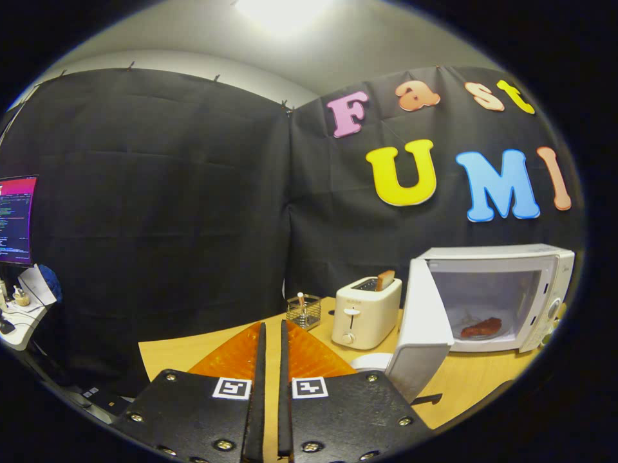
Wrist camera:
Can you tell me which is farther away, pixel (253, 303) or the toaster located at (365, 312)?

pixel (253, 303)

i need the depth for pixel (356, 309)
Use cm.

around 40.7 centimetres

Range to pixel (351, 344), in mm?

around 402 millimetres

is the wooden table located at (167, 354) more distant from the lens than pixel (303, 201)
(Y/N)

N

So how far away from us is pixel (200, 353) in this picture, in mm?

around 369 millimetres

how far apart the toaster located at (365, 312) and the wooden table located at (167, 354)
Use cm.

around 47.4 centimetres

